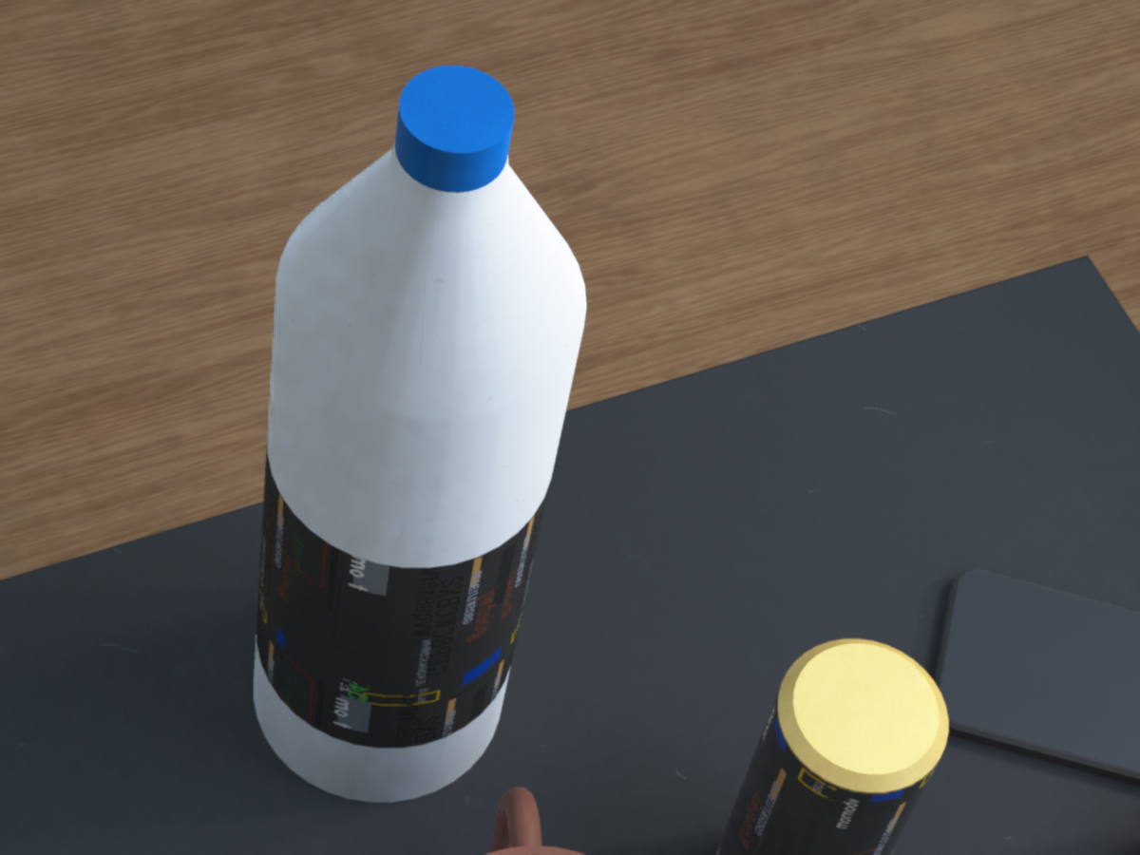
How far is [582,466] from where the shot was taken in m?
1.009

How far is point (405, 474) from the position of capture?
752 mm

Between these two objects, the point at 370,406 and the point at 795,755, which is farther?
the point at 795,755

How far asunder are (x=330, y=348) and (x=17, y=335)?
1.430 metres

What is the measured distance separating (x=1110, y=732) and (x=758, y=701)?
127mm

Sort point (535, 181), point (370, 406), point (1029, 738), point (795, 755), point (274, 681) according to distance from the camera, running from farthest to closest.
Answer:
point (535, 181) > point (1029, 738) > point (274, 681) > point (795, 755) > point (370, 406)

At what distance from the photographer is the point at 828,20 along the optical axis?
7.925 feet

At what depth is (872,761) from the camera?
799mm

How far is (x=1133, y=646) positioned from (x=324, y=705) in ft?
1.016

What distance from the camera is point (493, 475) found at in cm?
76.2

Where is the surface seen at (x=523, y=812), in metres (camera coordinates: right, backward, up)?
(-0.014, -0.833, -0.120)

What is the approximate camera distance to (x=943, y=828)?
941 mm

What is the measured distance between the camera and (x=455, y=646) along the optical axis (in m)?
0.840

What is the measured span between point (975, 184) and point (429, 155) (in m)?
1.692

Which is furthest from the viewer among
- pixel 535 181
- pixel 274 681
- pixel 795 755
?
pixel 535 181

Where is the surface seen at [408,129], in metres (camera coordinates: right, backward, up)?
(-0.041, -0.684, 0.076)

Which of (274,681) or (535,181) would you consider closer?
(274,681)

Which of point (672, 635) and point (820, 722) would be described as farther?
point (672, 635)

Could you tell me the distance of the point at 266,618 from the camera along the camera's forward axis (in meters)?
0.871

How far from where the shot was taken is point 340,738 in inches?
34.87

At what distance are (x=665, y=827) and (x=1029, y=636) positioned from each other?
0.159 metres

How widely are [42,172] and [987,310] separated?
129.0 centimetres

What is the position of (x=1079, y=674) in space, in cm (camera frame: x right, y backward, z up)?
(18.6, -97.5, -9.0)
